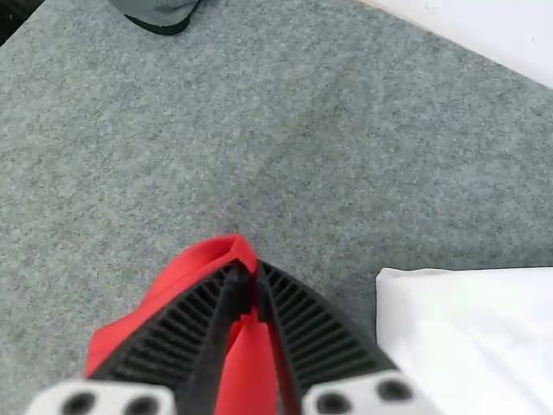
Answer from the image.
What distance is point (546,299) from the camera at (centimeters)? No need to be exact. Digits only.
24
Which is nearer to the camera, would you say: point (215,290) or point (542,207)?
point (215,290)
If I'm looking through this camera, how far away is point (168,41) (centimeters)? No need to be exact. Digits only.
33
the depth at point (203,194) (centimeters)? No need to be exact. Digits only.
30
